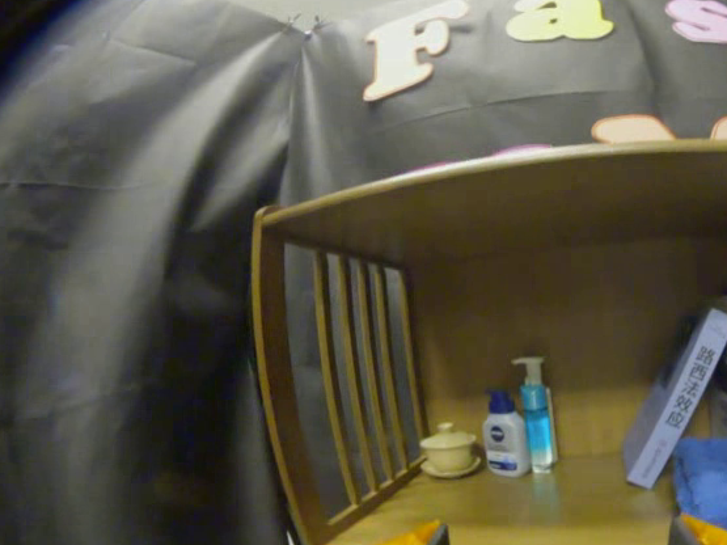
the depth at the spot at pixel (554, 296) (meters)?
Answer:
Around 0.586 m
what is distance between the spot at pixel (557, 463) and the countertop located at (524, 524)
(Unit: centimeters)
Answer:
Around 19.9 cm
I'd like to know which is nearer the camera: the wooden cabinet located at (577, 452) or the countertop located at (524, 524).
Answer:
The countertop
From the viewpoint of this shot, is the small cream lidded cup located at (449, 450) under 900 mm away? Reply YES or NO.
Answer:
YES
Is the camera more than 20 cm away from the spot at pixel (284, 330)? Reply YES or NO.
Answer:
YES
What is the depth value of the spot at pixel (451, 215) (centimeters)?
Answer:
Around 44.9 cm
